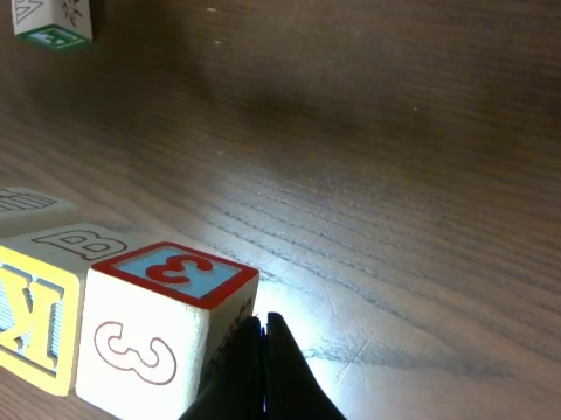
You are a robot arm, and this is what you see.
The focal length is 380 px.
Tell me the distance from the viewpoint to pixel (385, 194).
Depth: 0.186 m.
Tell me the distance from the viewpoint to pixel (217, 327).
Depth: 0.081 m.
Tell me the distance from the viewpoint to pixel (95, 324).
Depth: 0.084 m.
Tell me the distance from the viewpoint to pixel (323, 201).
Depth: 0.194 m.
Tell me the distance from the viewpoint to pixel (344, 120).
Depth: 0.188 m.
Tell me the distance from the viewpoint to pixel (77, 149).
Depth: 0.234 m.
